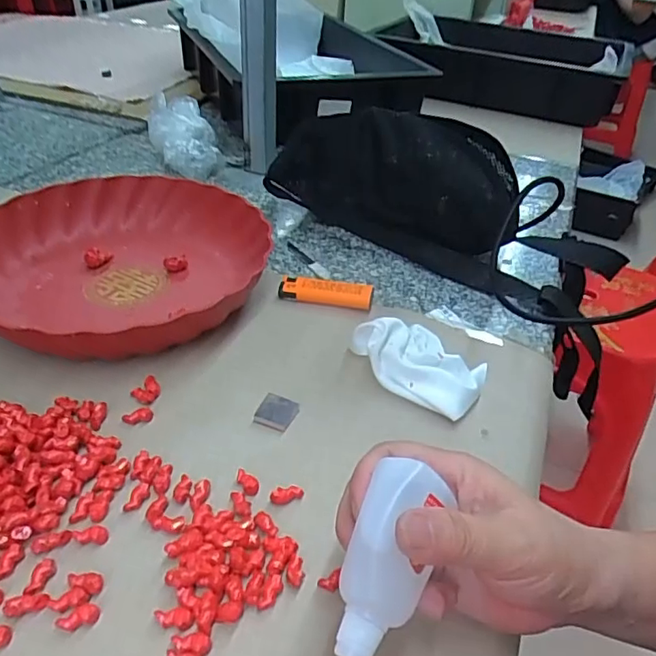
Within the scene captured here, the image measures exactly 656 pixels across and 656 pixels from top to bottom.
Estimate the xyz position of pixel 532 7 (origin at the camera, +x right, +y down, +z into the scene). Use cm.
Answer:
(70.2, -109.7, 185.9)

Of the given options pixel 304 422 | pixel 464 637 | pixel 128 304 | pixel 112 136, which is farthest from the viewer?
pixel 112 136

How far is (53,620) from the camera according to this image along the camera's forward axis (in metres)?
0.256

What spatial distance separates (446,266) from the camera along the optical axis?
51.4 centimetres

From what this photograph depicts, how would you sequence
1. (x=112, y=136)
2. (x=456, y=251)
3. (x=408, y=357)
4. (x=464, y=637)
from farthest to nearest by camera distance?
1. (x=112, y=136)
2. (x=456, y=251)
3. (x=408, y=357)
4. (x=464, y=637)

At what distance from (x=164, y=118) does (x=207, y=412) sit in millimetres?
465

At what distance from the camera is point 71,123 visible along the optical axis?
0.797m

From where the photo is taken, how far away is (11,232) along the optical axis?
48.5 cm

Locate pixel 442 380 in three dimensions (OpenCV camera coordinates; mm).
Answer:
(79, 37, 377)

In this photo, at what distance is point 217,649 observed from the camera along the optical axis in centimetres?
25.1

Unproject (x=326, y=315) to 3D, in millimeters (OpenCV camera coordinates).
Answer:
(-1, -11, 459)

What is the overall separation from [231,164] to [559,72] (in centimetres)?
59.3

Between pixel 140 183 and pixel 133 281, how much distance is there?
12.6cm

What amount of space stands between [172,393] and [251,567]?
141 millimetres

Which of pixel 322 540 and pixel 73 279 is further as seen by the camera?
pixel 73 279

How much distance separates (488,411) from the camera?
380mm

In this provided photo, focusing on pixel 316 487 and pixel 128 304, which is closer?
pixel 316 487

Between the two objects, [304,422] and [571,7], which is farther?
[571,7]

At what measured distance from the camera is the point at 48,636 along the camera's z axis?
0.251 m

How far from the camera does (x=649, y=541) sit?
0.272m

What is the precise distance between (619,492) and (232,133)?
912 mm

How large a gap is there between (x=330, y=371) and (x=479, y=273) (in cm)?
19.0

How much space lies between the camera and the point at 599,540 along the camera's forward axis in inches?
9.96
